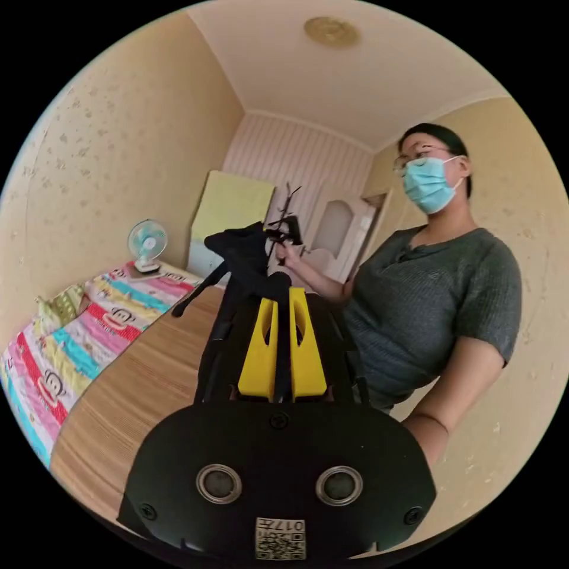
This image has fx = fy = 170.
Tell me if the spot at pixel [189, 402] is nearer to the camera than 0.28 m.
(A) No (B) Yes
Answer: (A) No
